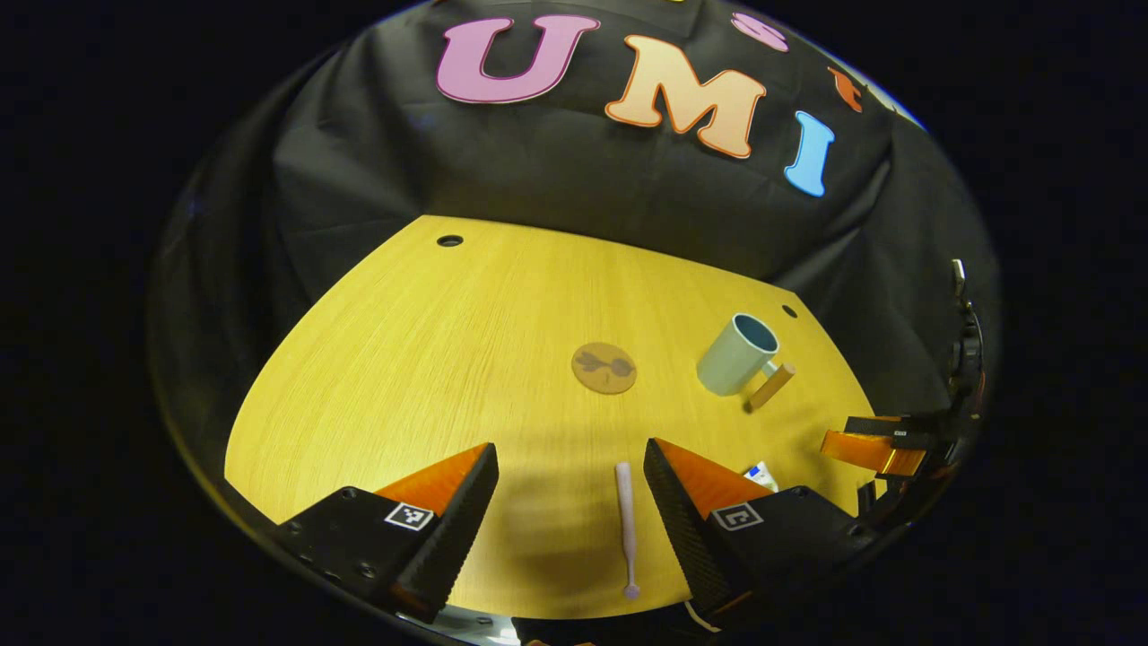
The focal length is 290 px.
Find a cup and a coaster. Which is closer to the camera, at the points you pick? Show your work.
Cup: at (736, 353), depth ≈ 29.7 cm
Coaster: at (604, 367), depth ≈ 33.9 cm
Compare the depths: 29.7 < 33.9
Answer: cup
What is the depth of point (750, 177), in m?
0.467
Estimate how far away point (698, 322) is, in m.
0.463
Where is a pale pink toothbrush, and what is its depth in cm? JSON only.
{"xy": [626, 525], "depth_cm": 19.4}
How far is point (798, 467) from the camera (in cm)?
25.1
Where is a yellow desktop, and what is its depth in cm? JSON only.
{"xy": [466, 360], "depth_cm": 31.1}
